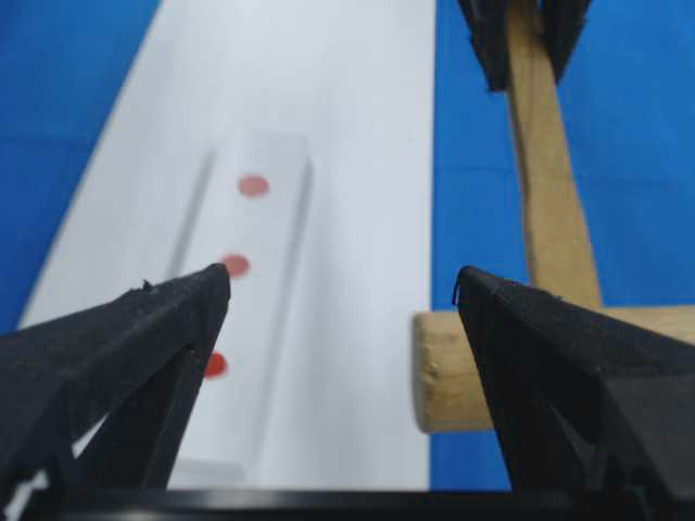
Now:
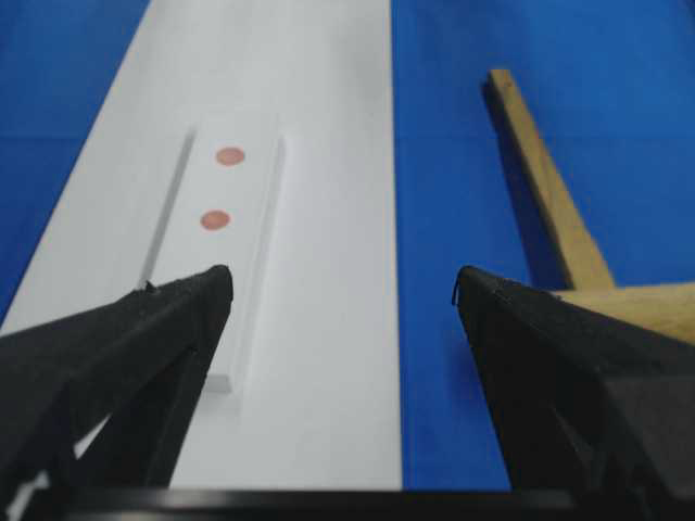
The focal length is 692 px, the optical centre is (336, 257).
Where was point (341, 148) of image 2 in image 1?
[374, 175]
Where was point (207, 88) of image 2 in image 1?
[230, 92]
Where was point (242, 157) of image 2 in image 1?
[266, 187]
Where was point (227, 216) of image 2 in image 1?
[246, 262]
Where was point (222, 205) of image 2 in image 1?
[241, 247]
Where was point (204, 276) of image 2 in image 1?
on the gripper
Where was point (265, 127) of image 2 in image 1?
[292, 151]
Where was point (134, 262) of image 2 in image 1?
hidden
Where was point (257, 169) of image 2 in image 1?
[282, 204]
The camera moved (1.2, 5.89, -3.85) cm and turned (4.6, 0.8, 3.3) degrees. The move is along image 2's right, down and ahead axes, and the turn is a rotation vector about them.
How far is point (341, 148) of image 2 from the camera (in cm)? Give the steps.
In image 1: (374, 175)
Lens distortion: small
With the camera's turn undone = (374, 175) rotated by (-4.6, -0.8, -3.3) degrees = (361, 229)
Parallax in y = 229 − 148 = 81 px
Pixels from centre = 229 − 257 = -28 px
Depth = (focal length × move down − pixels from centre × move ahead) / parallax = (692 × 5.89 − (-28) × (-3.85)) / 81 = (4075.88 − 107.8) / 81 = 3968.08 / 81 = 49.0 cm
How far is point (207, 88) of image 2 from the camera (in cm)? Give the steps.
In image 1: (230, 92)
Lens distortion: small
With the camera's turn undone = (230, 92) rotated by (-4.6, -0.8, -3.3) degrees = (214, 156)
Parallax in y = 156 − 88 = 68 px
Pixels from centre = 156 − 257 = -101 px
Depth = (focal length × move down − pixels from centre × move ahead) / parallax = (692 × 5.89 − (-101) × (-3.85)) / 68 = (4075.88 − 388.85) / 68 = 3687.03 / 68 = 54.2 cm
